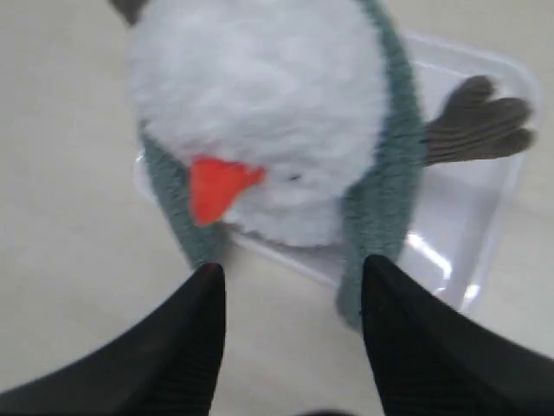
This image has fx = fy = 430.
the snowman near (260, 105) depth from viewpoint (inches) ... 5.1
the spot at pixel (251, 283) depth from viewpoint (inches) ... 12.1
the spot at pixel (104, 294) depth from viewpoint (inches) ... 13.0
the spot at pixel (230, 196) depth from viewpoint (inches) ... 5.7
the spot at pixel (335, 135) depth from viewpoint (inches) ... 5.5
